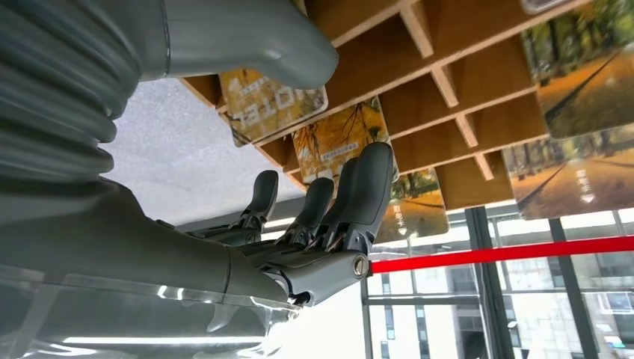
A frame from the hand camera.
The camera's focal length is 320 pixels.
Between the autumn-photo card at (333, 146) and point (360, 81), how far is it?
(A) 4.1 centimeters
(B) 19.1 centimeters
(C) 8.9 centimeters
(A) 4.1 centimeters
Guess how far the autumn-photo card at (333, 146) is from the lens.
(A) 26.1 centimeters
(B) 17.4 centimeters
(C) 11.7 centimeters
(B) 17.4 centimeters
Based on this photo, what's the distance between point (451, 200) and point (439, 150)?
(A) 3.6 centimeters
(B) 5.8 centimeters
(A) 3.6 centimeters
please estimate depth for point (360, 81)
(A) 2.8 centimeters
(B) 8.3 centimeters
(C) 4.9 centimeters
(D) 14.3 centimeters
(D) 14.3 centimeters
